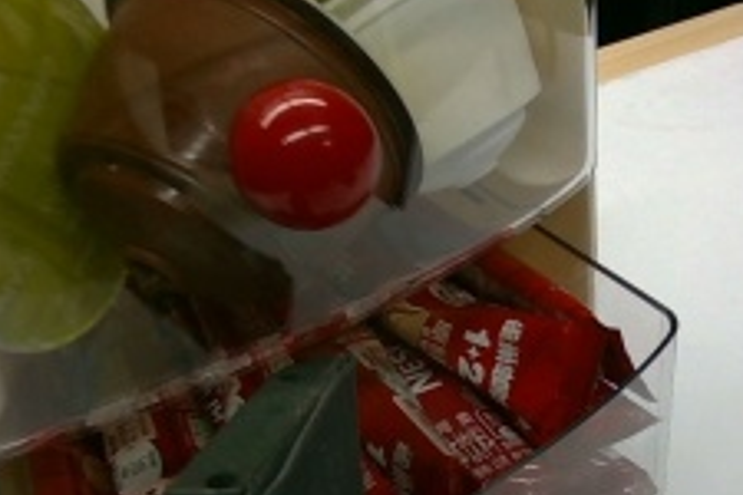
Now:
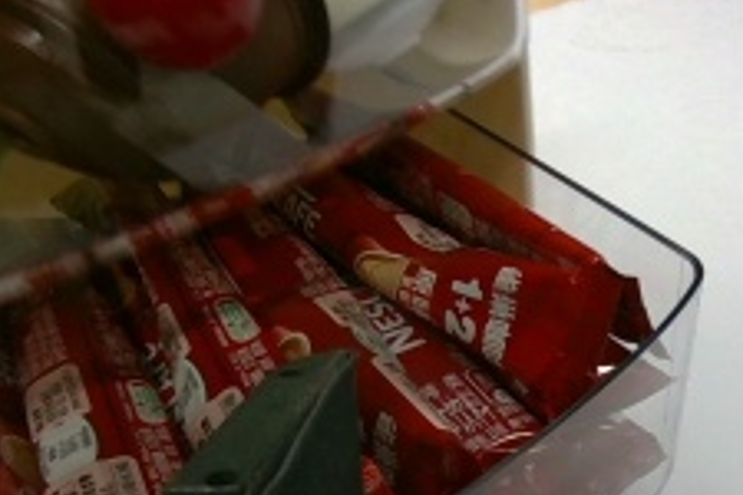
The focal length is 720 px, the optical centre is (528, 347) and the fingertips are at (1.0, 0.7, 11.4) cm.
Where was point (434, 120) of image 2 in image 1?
[511, 239]
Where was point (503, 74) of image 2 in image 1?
[574, 194]
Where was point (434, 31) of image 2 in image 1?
[510, 155]
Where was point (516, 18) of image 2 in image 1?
[588, 144]
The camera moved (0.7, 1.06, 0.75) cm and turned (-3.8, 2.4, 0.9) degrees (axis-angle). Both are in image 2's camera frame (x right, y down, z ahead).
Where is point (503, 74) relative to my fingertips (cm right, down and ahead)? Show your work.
In image 1: (574, 194)
Lens distortion: small
With the camera's turn undone = (574, 194) rotated by (3.8, -2.4, -0.9) degrees = (541, 143)
Parallax in y = 143 - 74 = 69 px
Pixels from centre = 143 - 347 = -204 px
Depth = (focal length * move down - pixels from centre * move ahead) / parallax = (720 * 1.06 - (-204) * 0.75) / 69 = (763.2 - (-153)) / 69 = 916.2 / 69 = 13.3 cm
Right of the camera = (x - centre x) * depth / focal length = (503 - 528) * 13.3 / 720 = -0.5 cm
Down from the camera = (y - centre y) * depth / focal length = (74 - 347) * 13.3 / 720 = -5.0 cm
Offset = (right, down, depth) - fingertips = (-0.5, -5.0, 13.3) - (1.0, 0.7, 11.4) = (-1.5, -5.7, 1.9) cm
Between the fingers? no
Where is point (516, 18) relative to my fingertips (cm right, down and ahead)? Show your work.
In image 1: (588, 144)
Lens distortion: small
With the camera's turn undone = (588, 144) rotated by (3.8, -2.4, -0.9) degrees = (555, 91)
Parallax in y = 91 - 18 = 73 px
Pixels from centre = 91 - 347 = -256 px
Depth = (focal length * move down - pixels from centre * move ahead) / parallax = (720 * 1.06 - (-256) * 0.75) / 73 = (763.2 - (-192)) / 73 = 955.2 / 73 = 13.1 cm
Right of the camera = (x - centre x) * depth / focal length = (516 - 528) * 13.1 / 720 = -0.2 cm
Down from the camera = (y - centre y) * depth / focal length = (18 - 347) * 13.1 / 720 = -6.0 cm
Offset = (right, down, depth) - fingertips = (-0.2, -6.0, 13.1) - (1.0, 0.7, 11.4) = (-1.2, -6.7, 1.7) cm
Between the fingers? no
